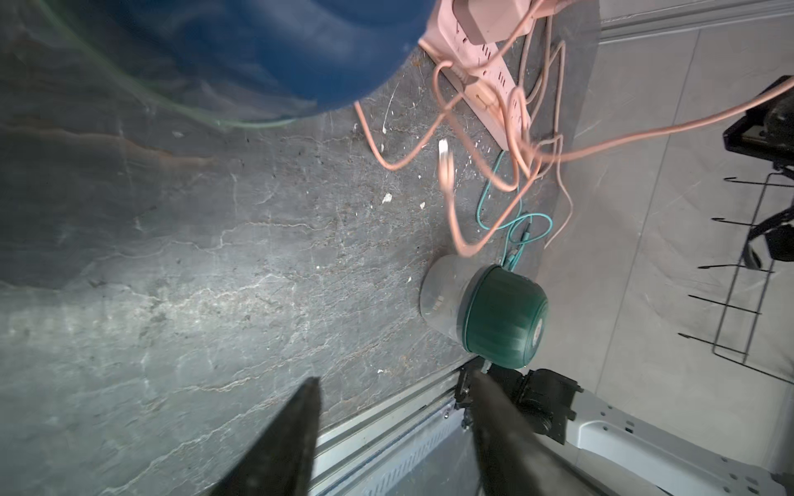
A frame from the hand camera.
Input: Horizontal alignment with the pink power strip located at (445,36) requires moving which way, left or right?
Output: right
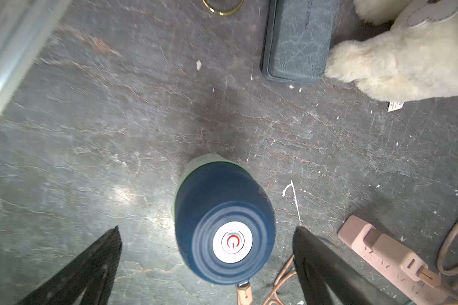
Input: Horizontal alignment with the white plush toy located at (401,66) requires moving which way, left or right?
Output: right
